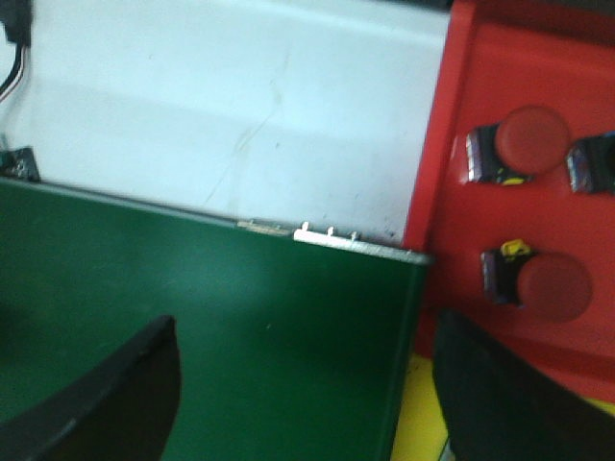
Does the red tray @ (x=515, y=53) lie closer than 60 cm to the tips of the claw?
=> yes
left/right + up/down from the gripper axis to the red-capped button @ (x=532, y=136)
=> 11.5 cm to the right and 2.4 cm up
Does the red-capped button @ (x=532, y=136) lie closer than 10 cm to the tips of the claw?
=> no
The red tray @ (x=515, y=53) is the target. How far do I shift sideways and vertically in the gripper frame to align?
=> 13.8 cm to the right and 6.3 cm up
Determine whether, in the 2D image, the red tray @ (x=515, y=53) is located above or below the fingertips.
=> above
